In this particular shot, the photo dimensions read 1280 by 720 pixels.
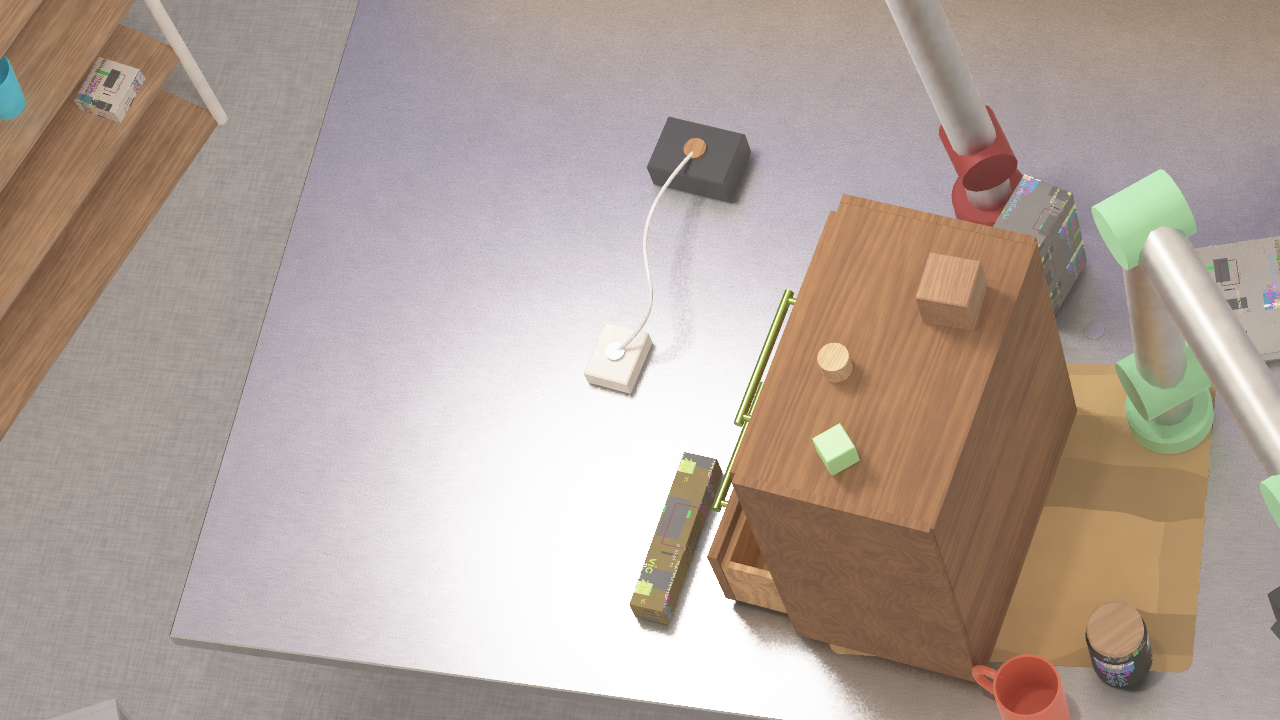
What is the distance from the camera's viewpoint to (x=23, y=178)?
18.804 ft

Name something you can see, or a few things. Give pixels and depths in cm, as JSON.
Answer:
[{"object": "box", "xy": [676, 538], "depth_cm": 438.0}, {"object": "jar", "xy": [1118, 644], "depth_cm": 414.2}]

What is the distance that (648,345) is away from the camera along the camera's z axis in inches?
178.57

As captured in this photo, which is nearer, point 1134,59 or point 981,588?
point 981,588

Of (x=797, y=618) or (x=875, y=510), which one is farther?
(x=797, y=618)

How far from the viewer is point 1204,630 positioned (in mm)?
4232

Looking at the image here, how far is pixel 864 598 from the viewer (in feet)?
13.603

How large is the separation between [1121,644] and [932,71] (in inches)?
26.19

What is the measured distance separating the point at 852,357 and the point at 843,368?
34 mm

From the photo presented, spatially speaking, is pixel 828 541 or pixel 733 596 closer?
pixel 828 541

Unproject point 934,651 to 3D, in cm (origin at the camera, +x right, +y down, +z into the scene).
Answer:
(32.7, 32.4, 421.6)

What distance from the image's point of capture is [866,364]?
4.013m

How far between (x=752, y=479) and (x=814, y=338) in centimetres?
17.5

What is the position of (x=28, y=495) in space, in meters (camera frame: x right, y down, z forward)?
(-0.921, 0.204, 5.712)

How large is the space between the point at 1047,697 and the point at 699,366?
60.6 centimetres

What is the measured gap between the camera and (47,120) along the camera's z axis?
5.543m

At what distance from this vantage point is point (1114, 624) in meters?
4.153

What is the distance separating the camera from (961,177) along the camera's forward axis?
173.02 inches
